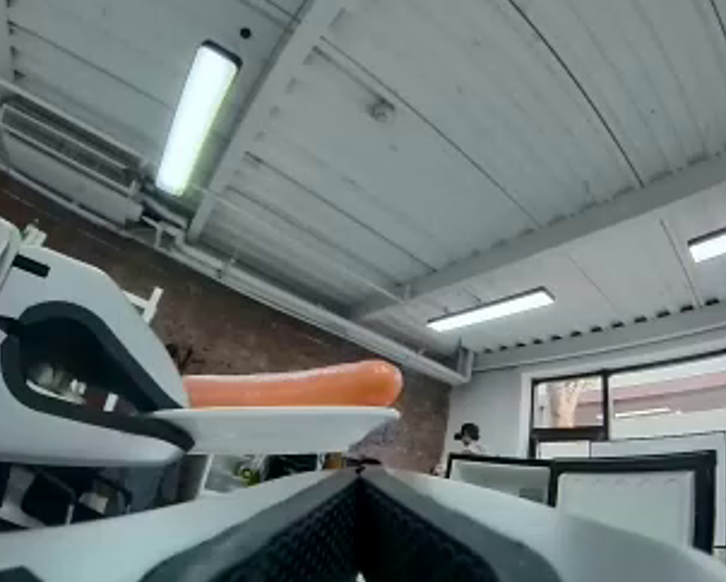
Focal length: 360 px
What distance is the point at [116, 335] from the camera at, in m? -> 0.147 m
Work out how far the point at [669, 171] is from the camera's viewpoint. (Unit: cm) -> 171.4 cm
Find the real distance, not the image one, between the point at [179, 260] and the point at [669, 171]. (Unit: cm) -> 391.1 cm
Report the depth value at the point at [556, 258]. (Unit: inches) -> 105.3 in
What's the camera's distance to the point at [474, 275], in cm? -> 278.4 cm
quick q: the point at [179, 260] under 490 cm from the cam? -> yes
